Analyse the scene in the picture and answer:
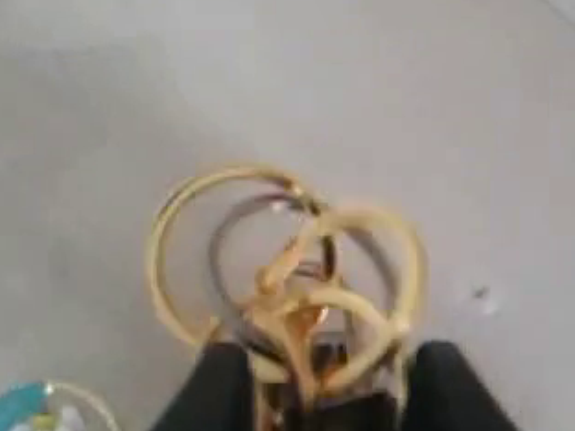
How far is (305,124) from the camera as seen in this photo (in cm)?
16.2

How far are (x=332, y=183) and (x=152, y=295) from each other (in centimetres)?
3.7

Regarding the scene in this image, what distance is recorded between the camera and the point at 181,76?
16.3 cm

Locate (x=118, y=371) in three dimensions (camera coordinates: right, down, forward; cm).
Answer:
(-2.9, 2.6, 15.8)

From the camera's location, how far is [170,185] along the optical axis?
6.34 inches

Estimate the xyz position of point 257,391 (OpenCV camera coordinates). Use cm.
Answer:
(-0.3, 1.9, 10.2)

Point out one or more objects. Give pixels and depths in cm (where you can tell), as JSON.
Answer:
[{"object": "keys", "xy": [290, 288]}, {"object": "drawer floor", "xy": [564, 131], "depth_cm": 16.2}]

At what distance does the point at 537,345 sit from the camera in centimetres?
15.9

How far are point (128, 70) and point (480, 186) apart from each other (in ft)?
0.218

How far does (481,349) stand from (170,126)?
0.068m

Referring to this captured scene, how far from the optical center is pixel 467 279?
0.524 feet

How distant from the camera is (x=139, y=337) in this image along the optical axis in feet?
0.522

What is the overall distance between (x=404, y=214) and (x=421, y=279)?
12 mm

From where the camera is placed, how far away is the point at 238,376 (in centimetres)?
10.6

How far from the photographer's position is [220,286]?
15.1cm
